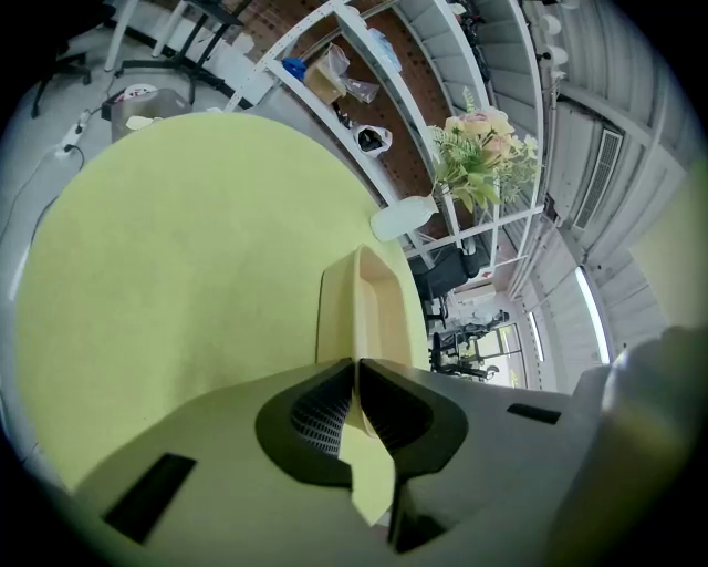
Q: how far away is the surface at [451, 162] from the camera in this shot
Use m.
A: 0.218 metres from the camera.
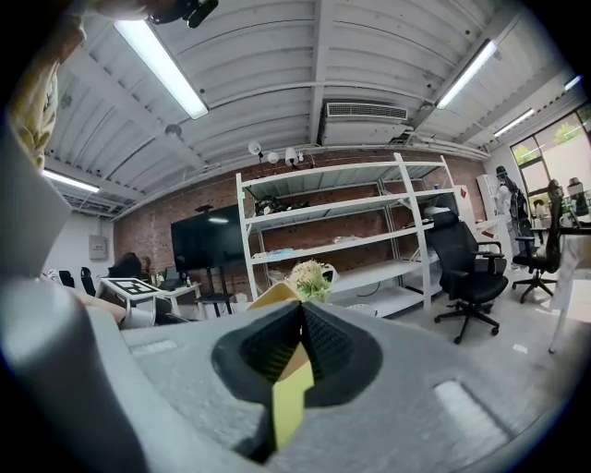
Q: how far away is the surface at [267, 268] from the camera in this shot
Use m.
A: 2.131 metres from the camera.
